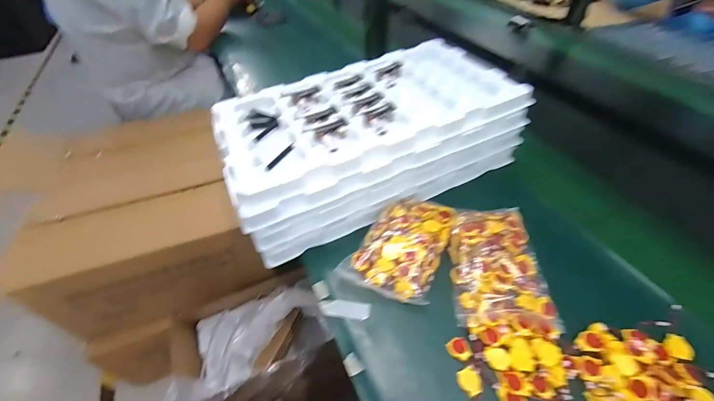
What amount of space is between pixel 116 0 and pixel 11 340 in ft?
3.785

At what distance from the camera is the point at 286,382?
2.282 feet

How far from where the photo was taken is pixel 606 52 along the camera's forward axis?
3.044 ft

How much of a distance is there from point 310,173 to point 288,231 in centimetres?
8.3

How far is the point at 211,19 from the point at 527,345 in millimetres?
1178

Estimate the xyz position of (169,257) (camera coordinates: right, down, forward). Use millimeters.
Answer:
(-424, 129, 718)

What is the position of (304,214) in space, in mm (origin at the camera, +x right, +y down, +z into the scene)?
(-67, 17, 403)

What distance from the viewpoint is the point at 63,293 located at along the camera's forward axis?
77.4 cm

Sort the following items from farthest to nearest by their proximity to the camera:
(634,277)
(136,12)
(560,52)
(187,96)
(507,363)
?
(187,96) > (560,52) > (136,12) > (634,277) > (507,363)

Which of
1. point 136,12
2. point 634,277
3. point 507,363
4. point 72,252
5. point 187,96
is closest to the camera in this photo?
point 507,363

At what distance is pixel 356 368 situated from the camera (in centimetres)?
34.1

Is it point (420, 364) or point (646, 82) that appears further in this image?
point (646, 82)

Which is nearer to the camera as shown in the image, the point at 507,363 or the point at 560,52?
the point at 507,363

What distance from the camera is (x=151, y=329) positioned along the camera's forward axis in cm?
81.7

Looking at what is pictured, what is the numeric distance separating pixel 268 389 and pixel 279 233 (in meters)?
0.466

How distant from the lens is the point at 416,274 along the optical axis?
15.33 inches

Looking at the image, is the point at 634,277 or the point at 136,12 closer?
the point at 634,277

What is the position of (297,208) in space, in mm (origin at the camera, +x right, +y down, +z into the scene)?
(-74, 10, 393)

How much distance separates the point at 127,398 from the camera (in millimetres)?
979

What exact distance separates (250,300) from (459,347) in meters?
0.680

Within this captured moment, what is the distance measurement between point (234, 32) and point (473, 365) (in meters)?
1.196

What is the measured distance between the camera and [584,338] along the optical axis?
0.332m

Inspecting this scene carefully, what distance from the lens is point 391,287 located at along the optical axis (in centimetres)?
39.0
